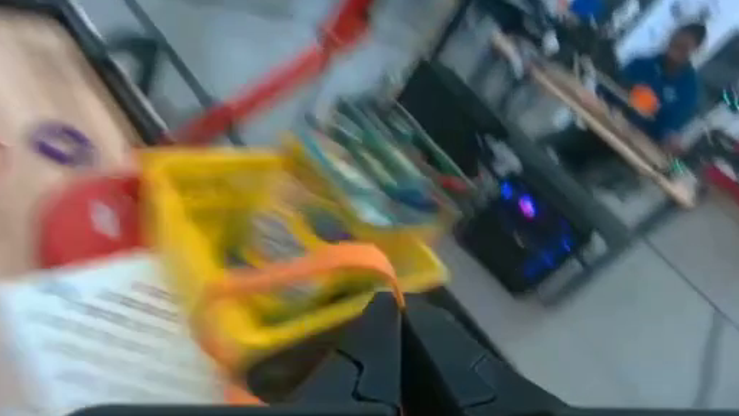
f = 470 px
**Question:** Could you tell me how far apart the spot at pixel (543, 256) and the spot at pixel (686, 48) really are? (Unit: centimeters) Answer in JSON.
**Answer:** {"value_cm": 120.2}

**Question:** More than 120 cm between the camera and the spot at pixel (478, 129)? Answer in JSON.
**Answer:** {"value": true}

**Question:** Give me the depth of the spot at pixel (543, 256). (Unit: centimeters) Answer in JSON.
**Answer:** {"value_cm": 219.3}

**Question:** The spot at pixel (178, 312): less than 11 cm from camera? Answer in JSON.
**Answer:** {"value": false}

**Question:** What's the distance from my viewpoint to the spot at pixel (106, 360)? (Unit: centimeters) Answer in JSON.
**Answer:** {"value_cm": 20.2}

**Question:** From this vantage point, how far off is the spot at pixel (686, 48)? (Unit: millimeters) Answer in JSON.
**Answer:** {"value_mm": 2268}

